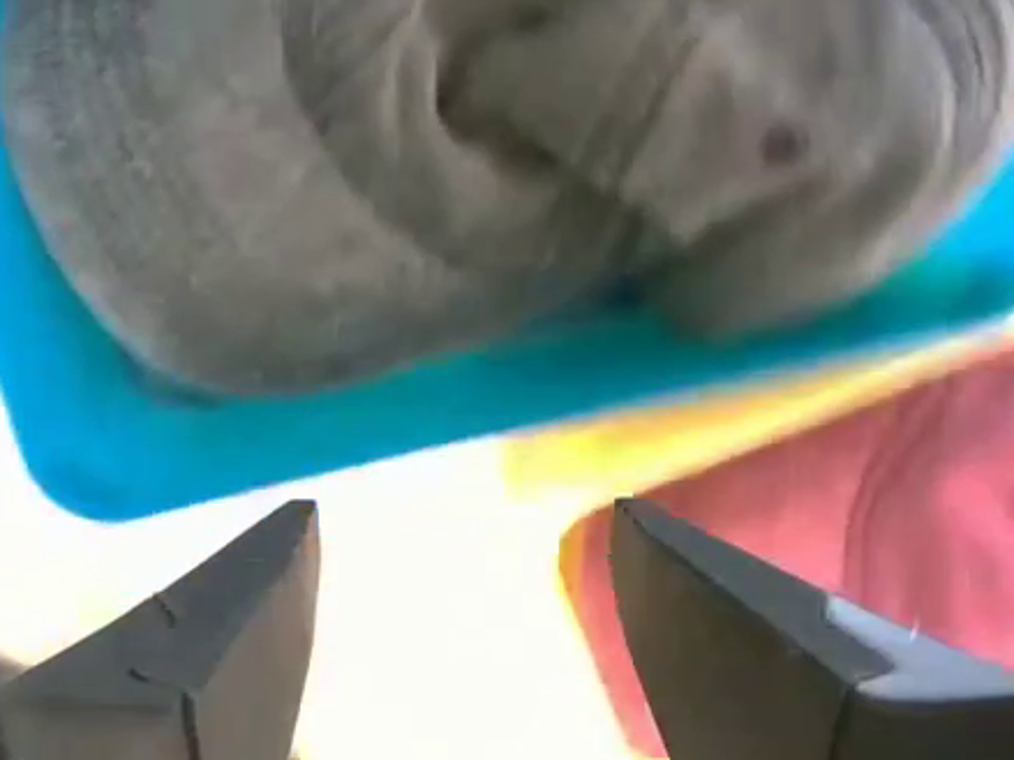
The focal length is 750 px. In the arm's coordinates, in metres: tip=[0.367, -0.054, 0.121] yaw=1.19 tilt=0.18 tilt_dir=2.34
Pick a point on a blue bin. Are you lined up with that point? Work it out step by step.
Blue bin: pixel (130, 453)
Going straight down, the gripper lands at: (416, 398)
Error right in the image ≈ -0.087 m
Error up in the image ≈ -0.016 m
Image right, in the arm's axes = (cos(yaw), sin(yaw)) = (cos(1.19), sin(1.19)) = (0.372, 0.928)
Image up, in the arm's axes = (-sin(yaw), cos(yaw)) = (-0.928, 0.372)
Move = error right × image right + error up × image up = -0.087 × (0.372, 0.928) + (-0.016) × (-0.928, 0.372) = (-0.018, -0.087) m
New position = tip + move = (0.367, -0.054) + (-0.018, -0.087) = (0.349, -0.141) m
Length of the move = √((-0.018)² + (-0.087)²) = 0.089 m
Lined up (within 0.02 m)? 0.089 ≥ 0.02, so no
